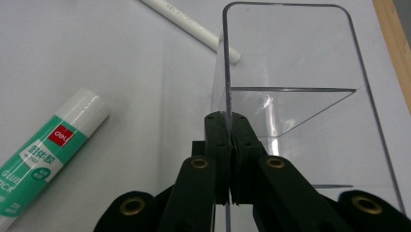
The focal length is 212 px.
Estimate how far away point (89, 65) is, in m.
0.171
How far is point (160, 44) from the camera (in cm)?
19.6
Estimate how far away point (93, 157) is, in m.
0.151
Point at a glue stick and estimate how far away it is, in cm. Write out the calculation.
Pixel: (49, 155)
Edge pixels: (26, 143), (58, 171)
Size in pixels = √((58 − 26)² + (171 − 143)²) = 43 px
Real size ≈ 2.4 cm
Depth = focal length × real size ÷ size in pixels = 212 × 2.4 ÷ 43 = 11.8 cm
